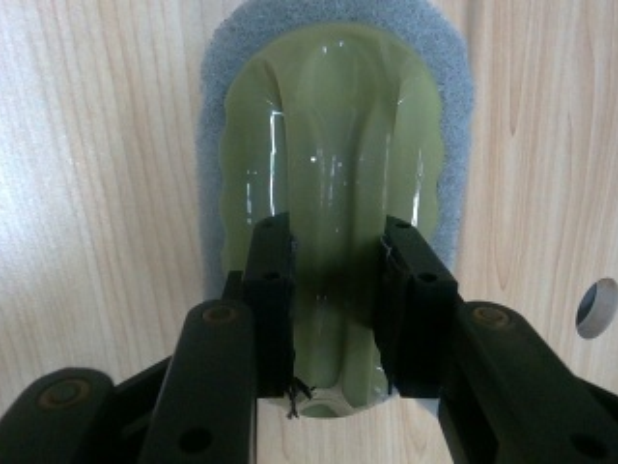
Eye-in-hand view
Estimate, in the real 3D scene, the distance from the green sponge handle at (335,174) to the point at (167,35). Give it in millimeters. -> 108
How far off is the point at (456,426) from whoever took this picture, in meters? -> 0.072
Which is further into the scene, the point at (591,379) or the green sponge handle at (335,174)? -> point at (591,379)
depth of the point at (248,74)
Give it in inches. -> 3.8
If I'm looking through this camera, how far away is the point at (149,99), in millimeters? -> 159
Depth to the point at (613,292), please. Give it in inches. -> 13.2
